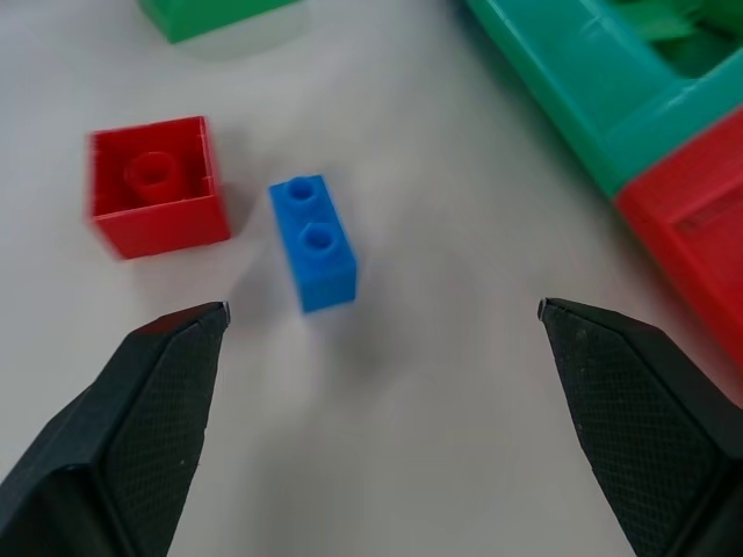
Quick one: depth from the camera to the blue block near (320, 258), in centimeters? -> 11.2
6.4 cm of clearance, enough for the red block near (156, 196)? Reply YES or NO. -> YES
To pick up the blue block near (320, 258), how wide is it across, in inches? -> 0.6
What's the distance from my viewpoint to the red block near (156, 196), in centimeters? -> 12.4
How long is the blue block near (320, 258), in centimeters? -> 3.6
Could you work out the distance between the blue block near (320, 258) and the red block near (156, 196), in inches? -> 2.0
